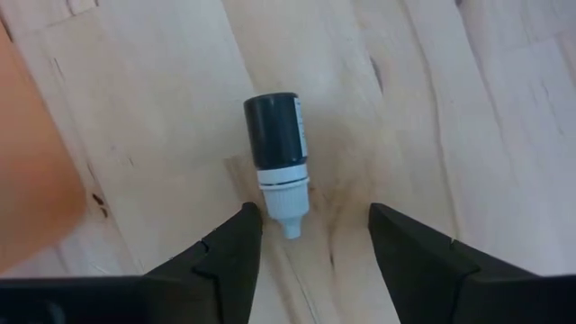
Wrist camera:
[request] How far would the fingers have to move in a straight line to touch the white cap at pixel (287, 199)? Give it in millimetres. Just the number.
[reply] 17
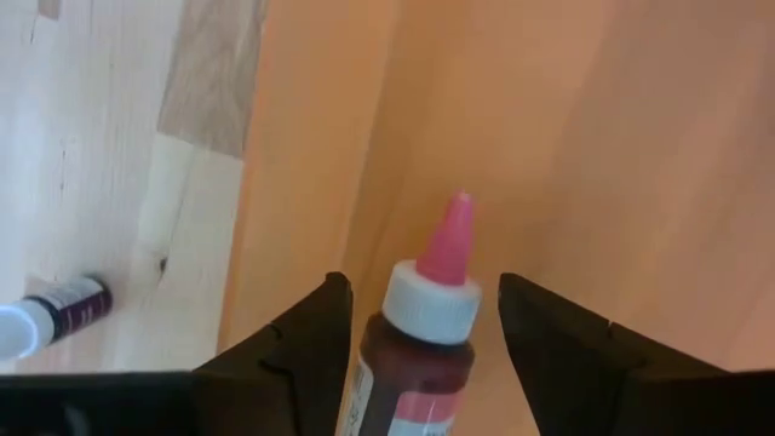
[request] How far would the fingers have to move in a straight line to touch the pink-tipped bottle at pixel (423, 327)? Give it in millimetres. Just the number.
[reply] 11
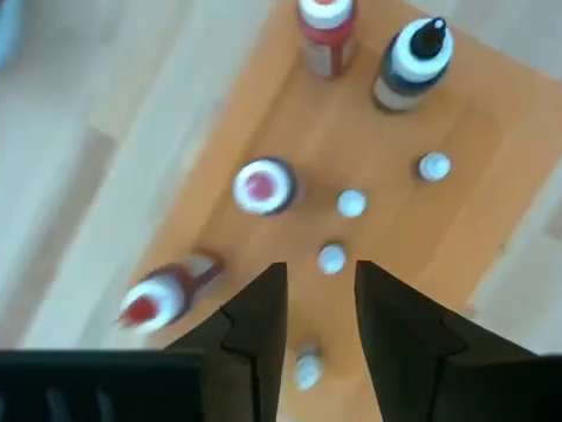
[request] How far would the fingers have to move in a straight line to touch the red-topped bottle at pixel (324, 27)? Give it in millimetres. Just the number.
[reply] 146
